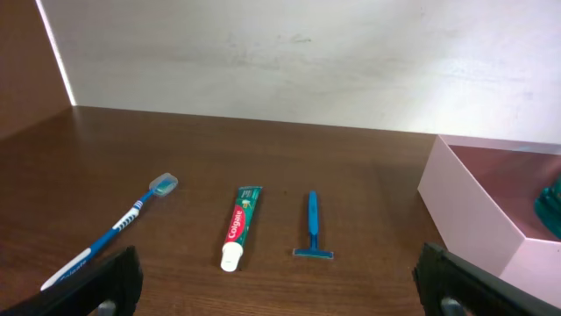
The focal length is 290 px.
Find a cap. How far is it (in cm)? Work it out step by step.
Position in the image: (232, 250)
Endpoints: (230, 271), (233, 242)
Span in the image = sqrt((233 - 230)^2 + (271 - 242)^2) = 29 px
Physical span ≈ 2.8 cm
Distance from the camera = focal length * physical span / span in the image = 290 * 2.8 / 29 = 28.0 cm
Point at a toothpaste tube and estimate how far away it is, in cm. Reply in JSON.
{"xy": [248, 192], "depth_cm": 38.0}
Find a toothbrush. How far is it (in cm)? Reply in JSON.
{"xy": [164, 183], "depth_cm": 39.1}
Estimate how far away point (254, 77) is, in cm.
58.7
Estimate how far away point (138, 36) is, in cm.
56.6
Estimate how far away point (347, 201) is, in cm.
39.7
